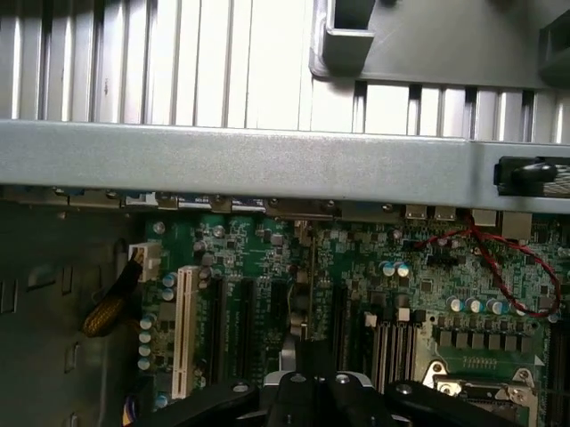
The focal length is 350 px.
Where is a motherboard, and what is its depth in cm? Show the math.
Pixel: (403, 309)
Edges: (142, 306), (552, 326)
Span in pixels = sqrt((552 - 142)^2 + (326 - 306)^2) = 410 px
Physical span ≈ 27.6 cm
Depth = focal length * physical span / span in pixels = 350 * 27.6 / 410 = 23.6 cm
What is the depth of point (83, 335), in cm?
19.4
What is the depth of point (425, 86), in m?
0.248
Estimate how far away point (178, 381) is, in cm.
22.8
